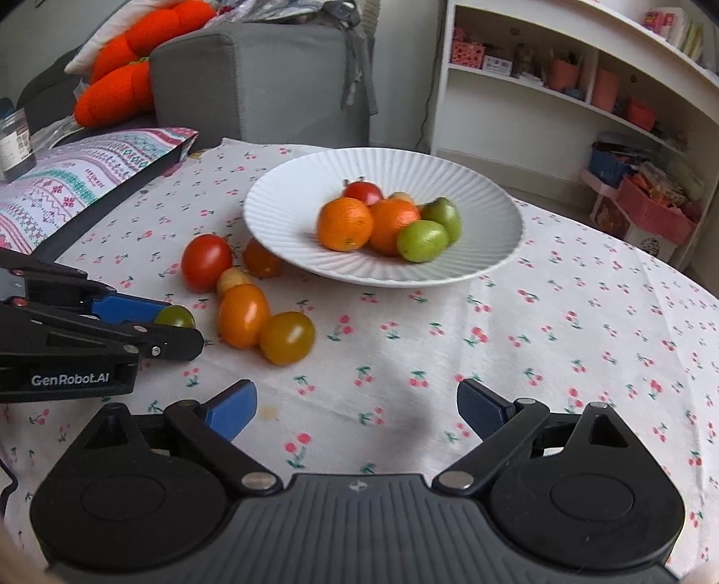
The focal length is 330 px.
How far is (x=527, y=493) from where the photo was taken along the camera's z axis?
0.05 metres

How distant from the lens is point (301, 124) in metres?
0.59

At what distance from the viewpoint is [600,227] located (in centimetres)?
101.9

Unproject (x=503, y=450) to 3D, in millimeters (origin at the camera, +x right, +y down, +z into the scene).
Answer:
(33, 32, 65)

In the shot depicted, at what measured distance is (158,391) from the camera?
16.6 cm

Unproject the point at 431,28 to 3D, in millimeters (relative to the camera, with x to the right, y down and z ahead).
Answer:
(255, -949, 831)

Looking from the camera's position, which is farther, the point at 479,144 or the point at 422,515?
the point at 479,144

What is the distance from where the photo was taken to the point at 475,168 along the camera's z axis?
1198 mm

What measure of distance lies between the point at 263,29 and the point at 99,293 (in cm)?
46.6

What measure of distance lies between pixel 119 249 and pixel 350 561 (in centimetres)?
33.6

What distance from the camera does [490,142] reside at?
3.679ft

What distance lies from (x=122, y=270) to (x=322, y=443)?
233 millimetres

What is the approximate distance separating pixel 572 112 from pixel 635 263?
3.488ft

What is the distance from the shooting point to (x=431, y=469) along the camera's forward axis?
14.4cm

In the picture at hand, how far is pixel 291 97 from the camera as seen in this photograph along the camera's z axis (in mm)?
509

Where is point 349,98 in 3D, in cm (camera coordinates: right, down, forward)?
(-1.7, -51.8, 72.0)

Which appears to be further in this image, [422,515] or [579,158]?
[579,158]

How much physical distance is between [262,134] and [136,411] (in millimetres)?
459

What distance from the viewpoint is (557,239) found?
0.959 ft

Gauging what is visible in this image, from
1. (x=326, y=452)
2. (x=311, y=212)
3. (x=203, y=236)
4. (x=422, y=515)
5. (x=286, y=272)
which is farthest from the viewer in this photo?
(x=311, y=212)

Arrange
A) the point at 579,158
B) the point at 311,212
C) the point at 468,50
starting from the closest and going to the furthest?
the point at 311,212 → the point at 468,50 → the point at 579,158

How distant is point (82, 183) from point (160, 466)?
0.40 metres

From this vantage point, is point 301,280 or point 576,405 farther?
point 301,280
